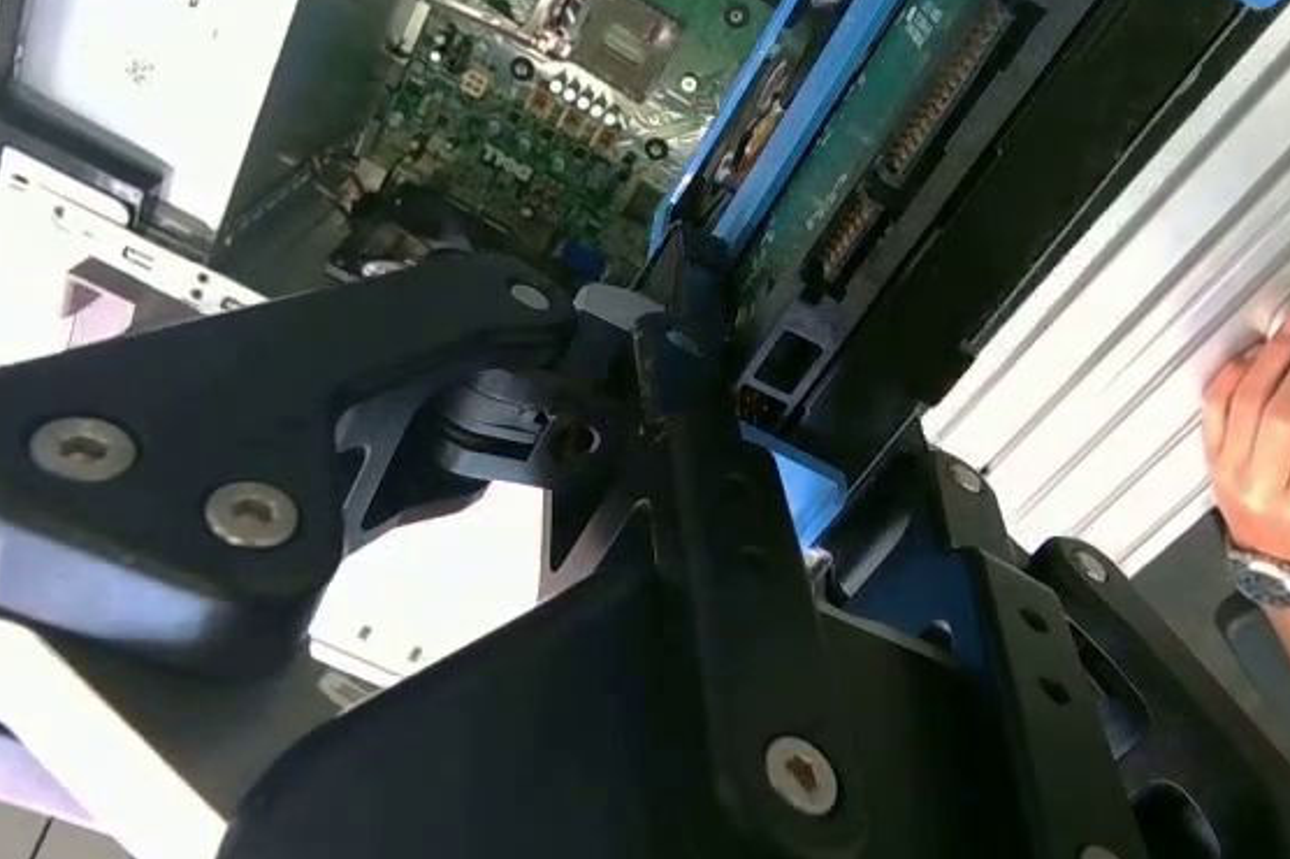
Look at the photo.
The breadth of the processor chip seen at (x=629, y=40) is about 4.0 cm.
